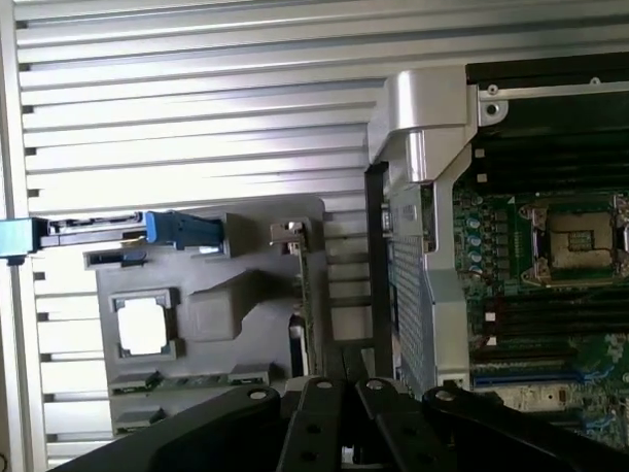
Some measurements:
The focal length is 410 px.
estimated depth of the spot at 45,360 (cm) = 38.5
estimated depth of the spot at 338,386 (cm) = 11.0
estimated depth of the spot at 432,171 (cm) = 20.6
